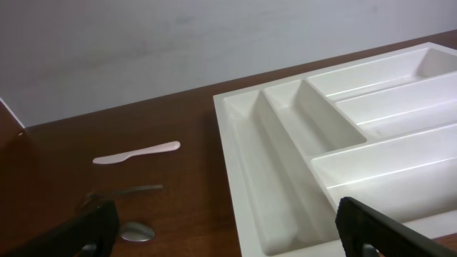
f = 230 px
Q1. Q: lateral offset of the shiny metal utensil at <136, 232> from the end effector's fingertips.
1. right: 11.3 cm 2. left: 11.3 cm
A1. 2

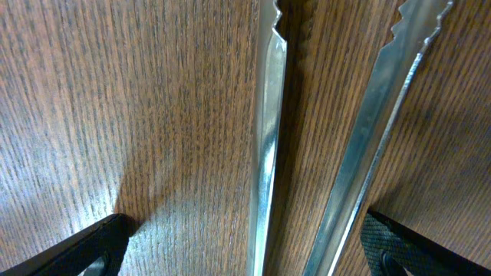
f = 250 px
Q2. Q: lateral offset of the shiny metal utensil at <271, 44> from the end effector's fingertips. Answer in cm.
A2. right: 0.8 cm

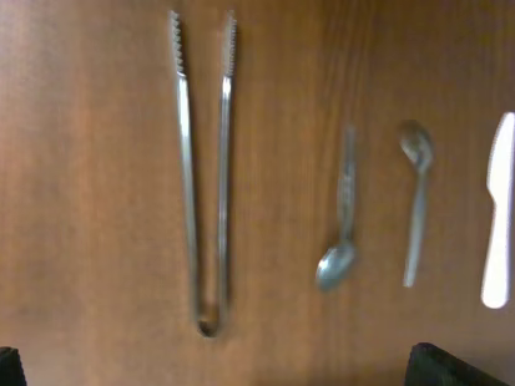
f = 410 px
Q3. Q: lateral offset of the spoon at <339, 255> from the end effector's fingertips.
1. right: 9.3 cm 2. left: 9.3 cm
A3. 1

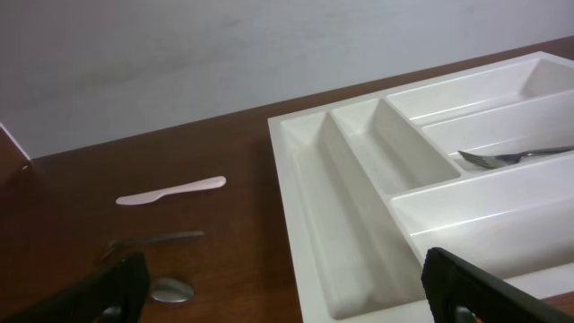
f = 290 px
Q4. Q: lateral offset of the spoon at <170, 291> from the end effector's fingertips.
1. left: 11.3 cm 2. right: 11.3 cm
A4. 1

